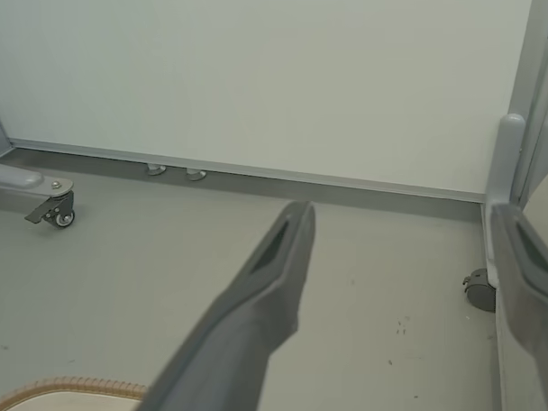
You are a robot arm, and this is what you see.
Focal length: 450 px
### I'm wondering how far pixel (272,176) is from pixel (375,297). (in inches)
Around 12.2in.

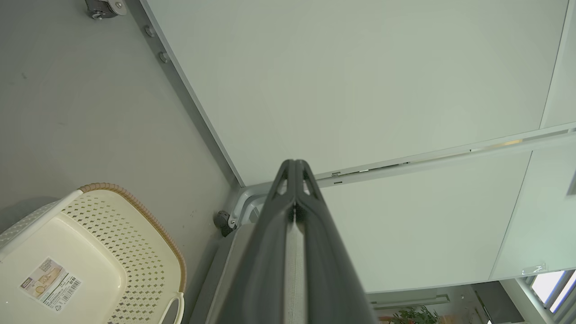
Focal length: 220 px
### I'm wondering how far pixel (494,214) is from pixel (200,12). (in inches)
Around 55.2in.

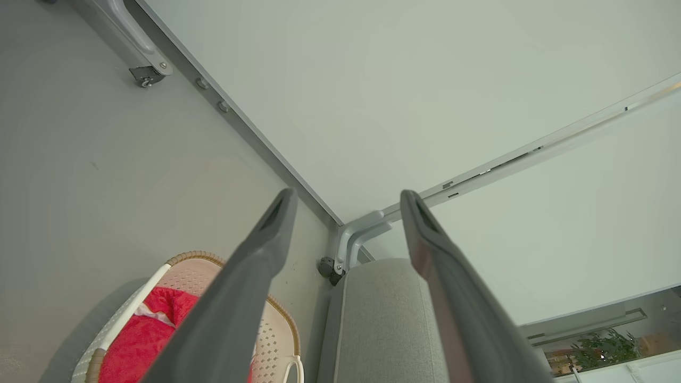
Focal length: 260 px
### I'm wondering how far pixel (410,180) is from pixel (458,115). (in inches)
Around 9.7in.

